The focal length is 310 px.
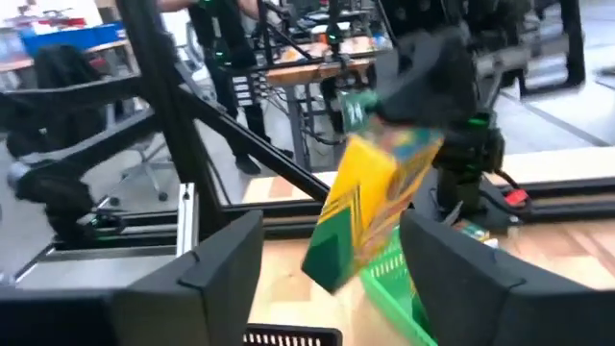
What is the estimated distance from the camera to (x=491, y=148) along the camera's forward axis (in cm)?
36.9

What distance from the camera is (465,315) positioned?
0.071 metres

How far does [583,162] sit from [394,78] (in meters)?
0.502

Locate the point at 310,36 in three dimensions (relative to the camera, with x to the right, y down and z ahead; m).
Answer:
(0.033, -0.910, 2.104)

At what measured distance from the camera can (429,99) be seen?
0.197 m

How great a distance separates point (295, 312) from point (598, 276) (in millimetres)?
330

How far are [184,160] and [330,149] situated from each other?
1878 mm

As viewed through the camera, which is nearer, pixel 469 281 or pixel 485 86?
pixel 469 281

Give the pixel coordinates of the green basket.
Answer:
(394, 287)

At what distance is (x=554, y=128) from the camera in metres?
2.424

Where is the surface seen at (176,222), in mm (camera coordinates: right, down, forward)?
(-213, 85, 511)

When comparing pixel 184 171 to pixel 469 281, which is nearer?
pixel 469 281

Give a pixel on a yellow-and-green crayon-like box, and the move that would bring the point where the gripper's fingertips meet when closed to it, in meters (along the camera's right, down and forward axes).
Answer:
[369, 192], offset (0.022, -0.007, 0.052)

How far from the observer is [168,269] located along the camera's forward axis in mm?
64

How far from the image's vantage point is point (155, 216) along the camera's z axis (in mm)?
527

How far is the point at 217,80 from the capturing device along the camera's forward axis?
1.771m

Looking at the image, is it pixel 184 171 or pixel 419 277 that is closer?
pixel 419 277

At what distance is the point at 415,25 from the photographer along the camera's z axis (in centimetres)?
23.8

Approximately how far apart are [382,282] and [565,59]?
25.4cm
